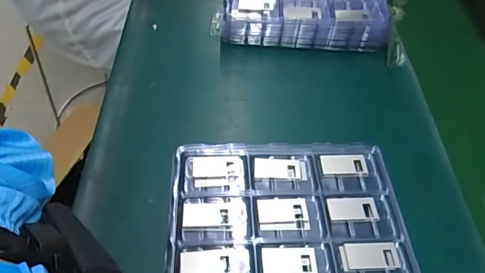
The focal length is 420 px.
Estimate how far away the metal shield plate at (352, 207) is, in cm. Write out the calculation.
Edge pixels: (328, 210), (376, 208)
Physical size ≈ 4.4 cm
Size in the image = √((376 − 328)² + (210 − 208)²) = 48 px
Depth = focal length × physical size / size in the image = 420 × 4.4 / 48 = 38.5 cm
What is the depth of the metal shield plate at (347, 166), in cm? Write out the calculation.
Edge pixels: (320, 165), (366, 165)
Physical size ≈ 4.5 cm
Size in the image = 366 − 320 = 46 px
Depth = focal length × physical size / size in the image = 420 × 4.5 / 46 = 41.1 cm
